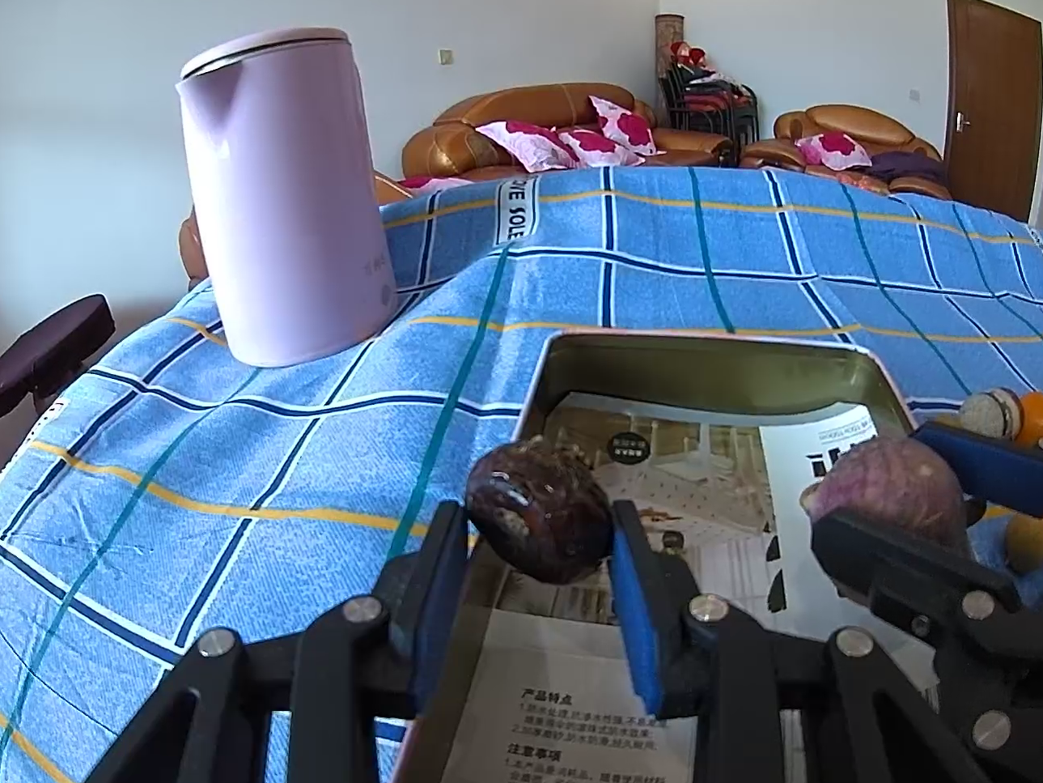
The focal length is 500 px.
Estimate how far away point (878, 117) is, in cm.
261.2
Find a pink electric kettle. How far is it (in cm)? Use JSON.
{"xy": [286, 193], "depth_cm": 25.3}
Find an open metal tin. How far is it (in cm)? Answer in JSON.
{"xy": [711, 355], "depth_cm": 20.8}
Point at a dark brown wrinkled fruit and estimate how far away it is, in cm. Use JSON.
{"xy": [537, 515], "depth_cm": 10.2}
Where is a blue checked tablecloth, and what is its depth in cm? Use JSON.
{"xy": [185, 485], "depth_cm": 20.7}
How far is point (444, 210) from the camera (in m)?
0.414
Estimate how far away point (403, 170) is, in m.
2.303
